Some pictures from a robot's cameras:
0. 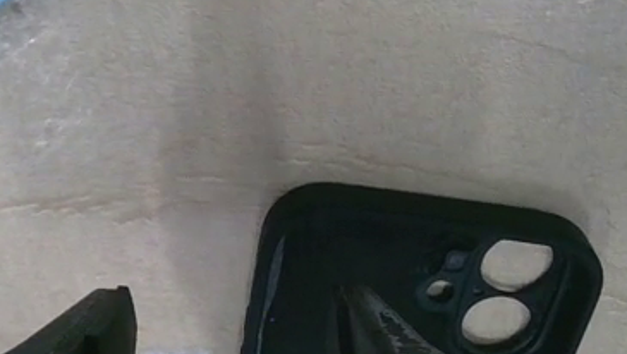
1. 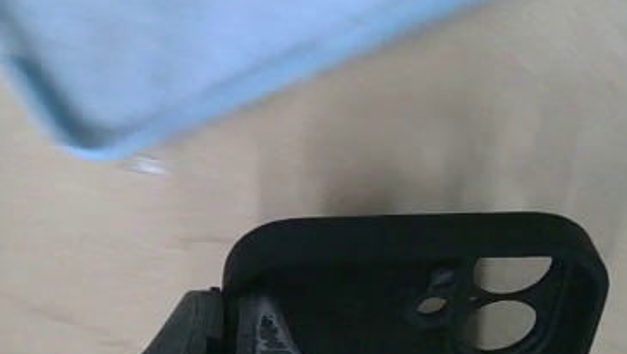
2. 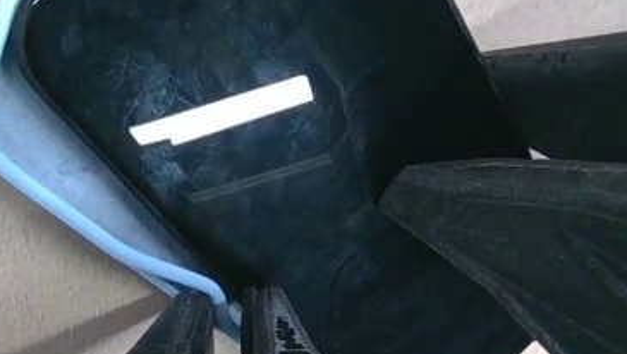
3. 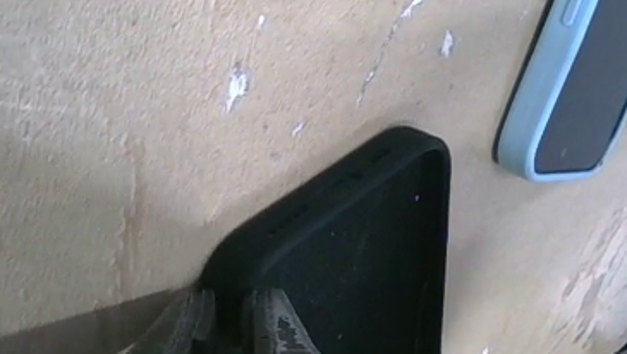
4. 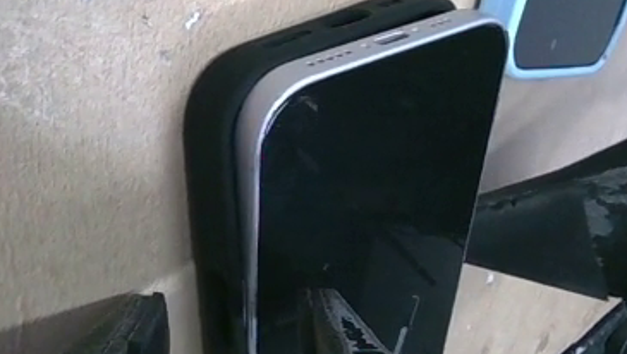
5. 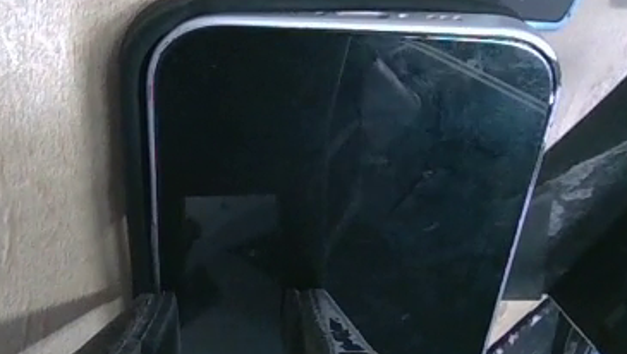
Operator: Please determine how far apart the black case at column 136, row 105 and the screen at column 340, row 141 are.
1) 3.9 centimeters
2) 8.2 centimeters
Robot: 1
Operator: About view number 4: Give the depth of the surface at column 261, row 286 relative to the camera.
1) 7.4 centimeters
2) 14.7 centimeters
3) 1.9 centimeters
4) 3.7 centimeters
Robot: 2
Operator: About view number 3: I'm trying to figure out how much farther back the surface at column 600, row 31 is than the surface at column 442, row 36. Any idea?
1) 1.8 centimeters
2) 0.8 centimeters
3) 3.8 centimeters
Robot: 3
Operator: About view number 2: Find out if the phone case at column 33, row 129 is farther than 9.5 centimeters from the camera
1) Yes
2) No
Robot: 1
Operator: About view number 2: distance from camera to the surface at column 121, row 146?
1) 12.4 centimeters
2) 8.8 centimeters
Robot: 1
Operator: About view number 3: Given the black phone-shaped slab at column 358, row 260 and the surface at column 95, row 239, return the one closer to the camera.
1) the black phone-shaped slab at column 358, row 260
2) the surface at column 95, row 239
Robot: 2
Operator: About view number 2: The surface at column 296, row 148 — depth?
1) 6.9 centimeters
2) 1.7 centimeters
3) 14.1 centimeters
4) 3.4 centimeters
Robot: 3
